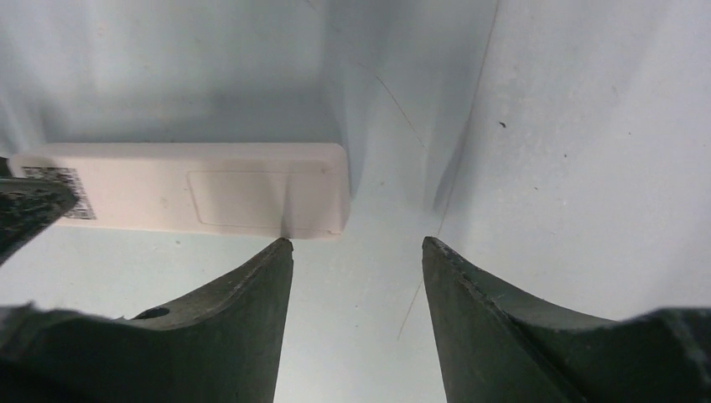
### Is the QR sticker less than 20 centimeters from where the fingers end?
Yep

